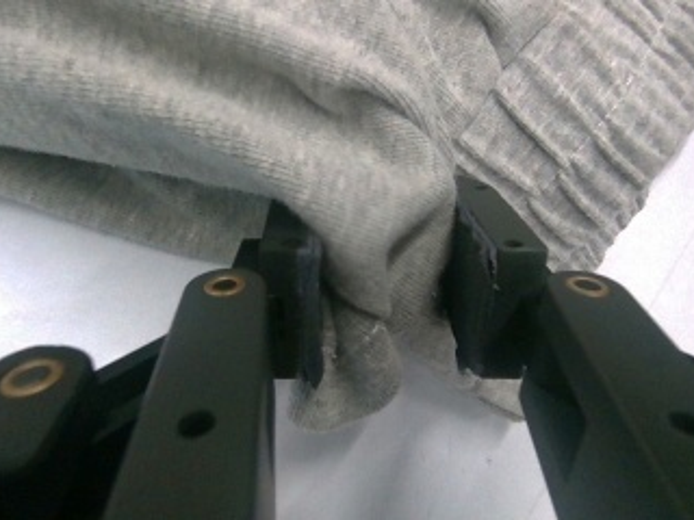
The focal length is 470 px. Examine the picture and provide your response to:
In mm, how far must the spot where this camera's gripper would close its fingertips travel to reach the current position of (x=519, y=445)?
63

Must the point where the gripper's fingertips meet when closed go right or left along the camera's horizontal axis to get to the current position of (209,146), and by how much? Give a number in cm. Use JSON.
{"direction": "left", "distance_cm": 2.5}

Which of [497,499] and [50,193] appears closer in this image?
[50,193]

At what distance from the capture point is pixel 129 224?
9.3cm

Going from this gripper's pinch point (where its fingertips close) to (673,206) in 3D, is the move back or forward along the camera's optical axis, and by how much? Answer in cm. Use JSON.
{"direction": "forward", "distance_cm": 3.7}

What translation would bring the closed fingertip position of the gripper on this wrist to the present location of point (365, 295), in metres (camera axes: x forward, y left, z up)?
(-0.029, 0.002, -0.010)

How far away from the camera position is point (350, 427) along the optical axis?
106 millimetres

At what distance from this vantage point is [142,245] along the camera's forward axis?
97 mm

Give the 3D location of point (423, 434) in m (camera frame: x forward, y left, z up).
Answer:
(0.110, -0.018, -0.041)

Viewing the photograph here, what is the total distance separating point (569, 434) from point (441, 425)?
0.054m

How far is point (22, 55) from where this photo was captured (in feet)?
0.219

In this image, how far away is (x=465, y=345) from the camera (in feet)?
0.262

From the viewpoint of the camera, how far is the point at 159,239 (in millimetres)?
94

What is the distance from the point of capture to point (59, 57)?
68 mm

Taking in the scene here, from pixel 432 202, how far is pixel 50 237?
0.080m

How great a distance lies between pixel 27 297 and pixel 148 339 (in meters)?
0.025

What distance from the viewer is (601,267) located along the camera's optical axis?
0.436 feet

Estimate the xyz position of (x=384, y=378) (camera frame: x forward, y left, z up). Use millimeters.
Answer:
(87, -7, -22)

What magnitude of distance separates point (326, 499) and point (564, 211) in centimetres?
7.9

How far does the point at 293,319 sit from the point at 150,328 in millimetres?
45

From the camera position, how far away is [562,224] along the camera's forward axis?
9.6 cm

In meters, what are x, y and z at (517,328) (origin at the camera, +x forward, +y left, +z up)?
(0.073, -0.026, -0.011)

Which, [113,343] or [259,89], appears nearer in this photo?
[259,89]

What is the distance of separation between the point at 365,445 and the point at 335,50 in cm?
8.2

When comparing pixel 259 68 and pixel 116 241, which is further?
pixel 116 241
